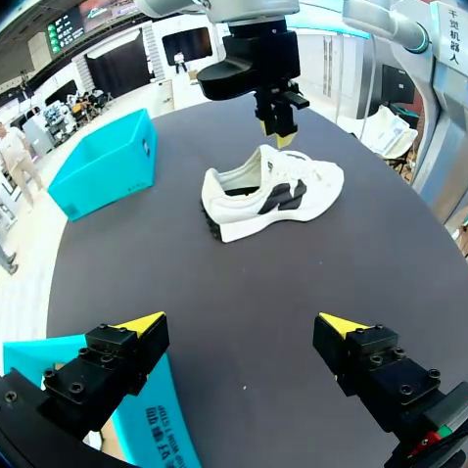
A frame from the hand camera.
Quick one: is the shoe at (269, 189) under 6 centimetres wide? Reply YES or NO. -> NO.
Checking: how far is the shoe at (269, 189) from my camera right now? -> Roughly 31 centimetres.
